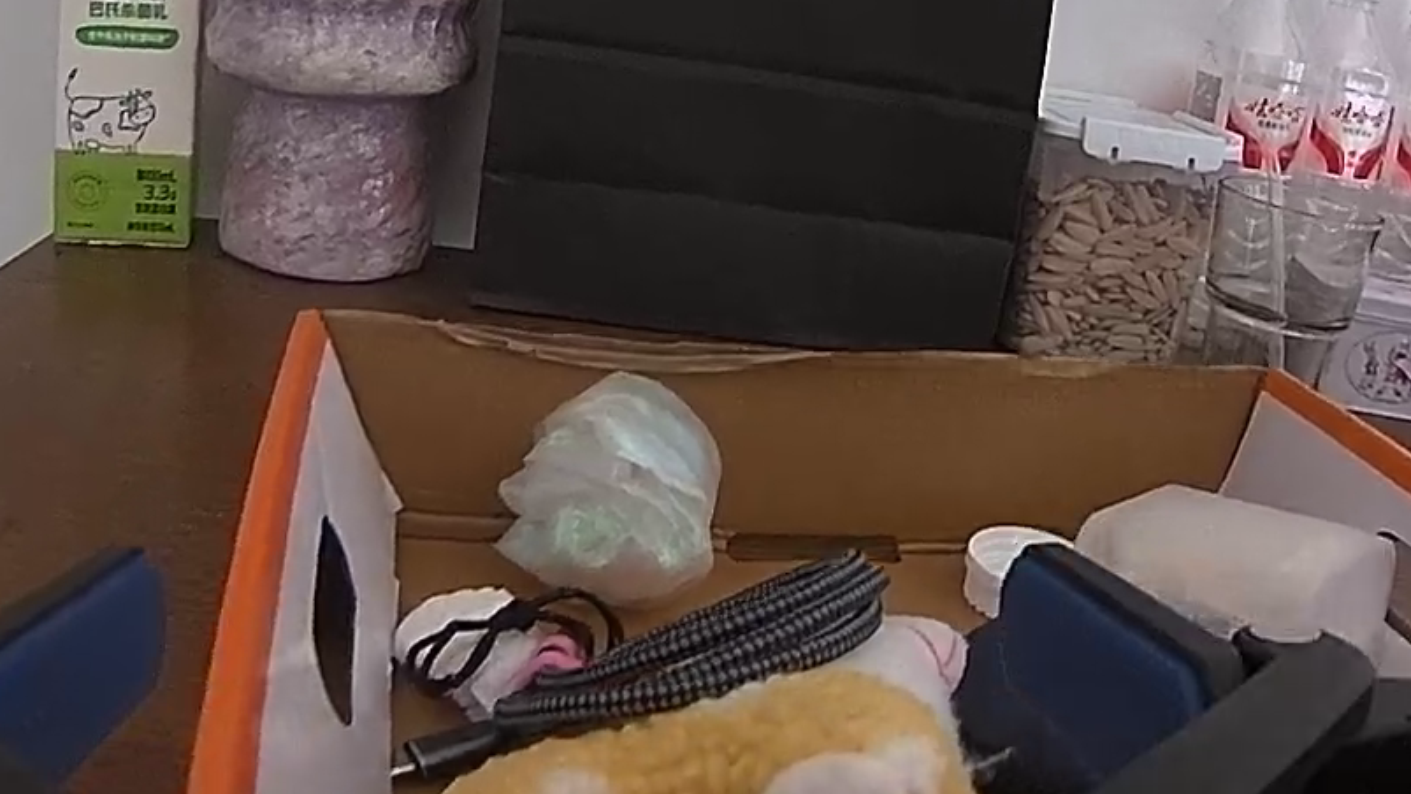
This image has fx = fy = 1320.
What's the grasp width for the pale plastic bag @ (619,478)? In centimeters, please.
Roughly 5.7 centimeters
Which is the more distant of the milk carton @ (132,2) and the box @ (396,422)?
The milk carton
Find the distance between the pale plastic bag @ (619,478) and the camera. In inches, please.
Roughly 13.3 inches
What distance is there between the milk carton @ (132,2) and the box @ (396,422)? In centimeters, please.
Roughly 32.8 centimeters
